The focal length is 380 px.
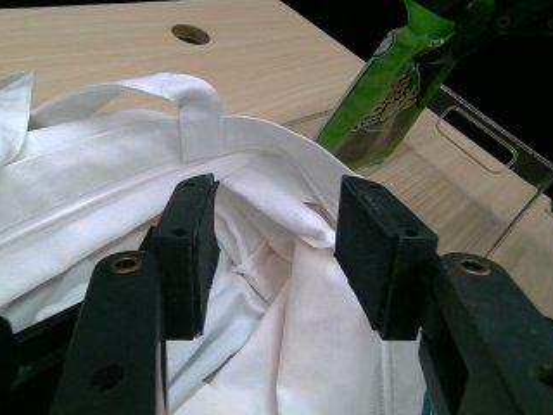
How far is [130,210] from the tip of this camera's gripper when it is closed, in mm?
121

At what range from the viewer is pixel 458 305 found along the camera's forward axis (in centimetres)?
6.6

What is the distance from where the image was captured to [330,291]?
0.709ft

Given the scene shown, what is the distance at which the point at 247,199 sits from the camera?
9.00 inches

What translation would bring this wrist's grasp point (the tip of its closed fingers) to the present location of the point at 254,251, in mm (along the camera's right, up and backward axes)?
(-17, -27, -139)

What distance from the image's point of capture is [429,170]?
0.45 m

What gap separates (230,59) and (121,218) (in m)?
0.32

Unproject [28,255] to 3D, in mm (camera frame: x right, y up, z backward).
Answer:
(-118, -23, -170)

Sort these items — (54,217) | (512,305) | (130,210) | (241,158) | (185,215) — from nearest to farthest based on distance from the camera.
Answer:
(512,305) < (185,215) < (54,217) < (130,210) < (241,158)

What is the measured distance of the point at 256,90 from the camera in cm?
43.1

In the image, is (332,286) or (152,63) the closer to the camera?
(332,286)

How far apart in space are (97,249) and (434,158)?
0.40 m

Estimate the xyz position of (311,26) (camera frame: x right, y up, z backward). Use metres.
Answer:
(0.056, 0.294, -0.614)

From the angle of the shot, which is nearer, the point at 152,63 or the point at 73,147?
the point at 73,147

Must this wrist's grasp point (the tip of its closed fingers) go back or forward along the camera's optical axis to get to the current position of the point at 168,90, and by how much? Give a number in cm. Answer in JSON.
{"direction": "forward", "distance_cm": 6.5}

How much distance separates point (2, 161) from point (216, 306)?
13.3 cm

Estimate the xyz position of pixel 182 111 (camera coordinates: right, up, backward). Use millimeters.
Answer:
(-49, 50, -193)

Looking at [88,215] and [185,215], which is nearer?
[185,215]

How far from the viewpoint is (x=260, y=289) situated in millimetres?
244

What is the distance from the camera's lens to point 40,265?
0.571ft

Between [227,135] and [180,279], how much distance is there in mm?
144

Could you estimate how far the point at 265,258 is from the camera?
25.1cm

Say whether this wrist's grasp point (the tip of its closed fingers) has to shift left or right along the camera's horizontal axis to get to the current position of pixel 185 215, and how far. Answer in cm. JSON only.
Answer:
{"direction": "left", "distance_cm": 2.4}

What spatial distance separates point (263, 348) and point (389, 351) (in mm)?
70

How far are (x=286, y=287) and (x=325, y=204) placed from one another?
57 millimetres

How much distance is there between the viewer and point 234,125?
0.21 meters

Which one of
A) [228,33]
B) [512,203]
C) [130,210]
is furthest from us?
[228,33]
